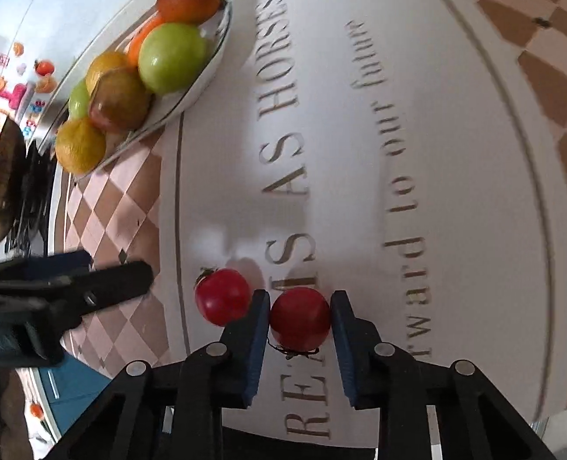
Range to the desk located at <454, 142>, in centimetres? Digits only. 11
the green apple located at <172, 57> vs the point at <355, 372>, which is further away green apple located at <172, 57>
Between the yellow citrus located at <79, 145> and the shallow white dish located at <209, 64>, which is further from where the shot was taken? yellow citrus
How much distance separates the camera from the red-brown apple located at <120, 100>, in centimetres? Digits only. 17
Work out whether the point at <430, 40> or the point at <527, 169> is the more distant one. point at <430, 40>
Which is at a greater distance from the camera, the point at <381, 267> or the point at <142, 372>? point at <381, 267>
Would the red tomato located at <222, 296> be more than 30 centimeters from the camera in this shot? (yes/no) No
